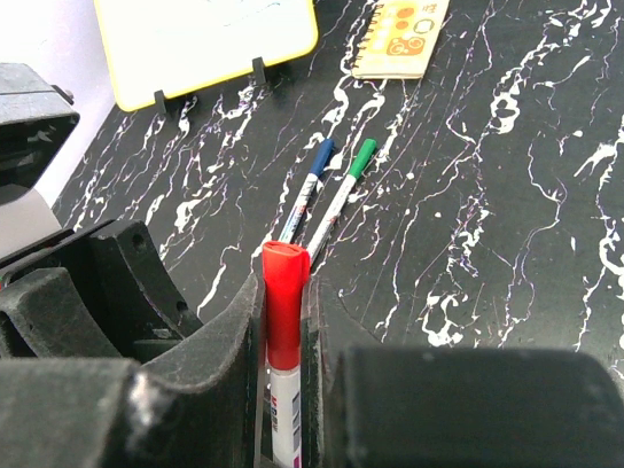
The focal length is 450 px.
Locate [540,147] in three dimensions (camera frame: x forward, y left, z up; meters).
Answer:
(0.362, -0.186, 0.070)

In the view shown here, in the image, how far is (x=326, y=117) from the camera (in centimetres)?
48.0

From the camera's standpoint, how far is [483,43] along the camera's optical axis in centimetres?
43.2

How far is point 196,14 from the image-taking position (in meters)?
0.55

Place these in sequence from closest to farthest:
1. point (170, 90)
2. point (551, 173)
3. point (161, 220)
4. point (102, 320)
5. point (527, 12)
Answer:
point (102, 320), point (551, 173), point (527, 12), point (161, 220), point (170, 90)

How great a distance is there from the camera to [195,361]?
75mm

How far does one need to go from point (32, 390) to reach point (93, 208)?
0.63 metres

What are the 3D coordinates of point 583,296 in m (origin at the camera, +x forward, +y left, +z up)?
(0.305, -0.185, -0.043)

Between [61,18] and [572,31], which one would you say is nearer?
[572,31]

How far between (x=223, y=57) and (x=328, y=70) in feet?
0.43

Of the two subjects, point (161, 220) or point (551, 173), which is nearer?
point (551, 173)

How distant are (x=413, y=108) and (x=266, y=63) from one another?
0.19 meters

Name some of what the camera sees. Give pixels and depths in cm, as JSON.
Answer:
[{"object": "blue-capped pen", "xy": [313, 174], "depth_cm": 44.3}, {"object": "green-capped pen", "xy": [350, 180], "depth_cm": 42.0}, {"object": "white barrel", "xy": [287, 418], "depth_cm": 15.2}, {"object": "red cap", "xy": [285, 298], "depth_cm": 13.3}]

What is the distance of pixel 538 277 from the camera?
32.3 cm

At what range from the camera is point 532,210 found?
34.4cm

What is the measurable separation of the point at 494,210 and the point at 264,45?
12.75 inches

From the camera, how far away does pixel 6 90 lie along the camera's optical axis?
0.12 meters

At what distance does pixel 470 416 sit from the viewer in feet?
0.10
